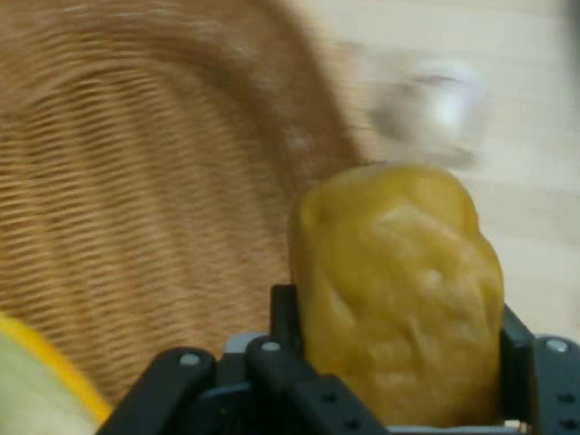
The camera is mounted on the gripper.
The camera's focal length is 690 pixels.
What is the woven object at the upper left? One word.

Basket

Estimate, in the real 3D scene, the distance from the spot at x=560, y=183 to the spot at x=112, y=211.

9.0 in.

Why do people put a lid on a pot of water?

A lid keeps heat in so the water boils faster.

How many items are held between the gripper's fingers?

The gripper is holding one item.

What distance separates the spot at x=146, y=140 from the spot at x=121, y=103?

1.0 in.

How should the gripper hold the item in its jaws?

Gently, without squeezing hard

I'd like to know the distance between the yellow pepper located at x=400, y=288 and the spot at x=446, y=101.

9.3 in.

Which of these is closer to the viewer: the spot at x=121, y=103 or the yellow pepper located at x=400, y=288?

The yellow pepper located at x=400, y=288.

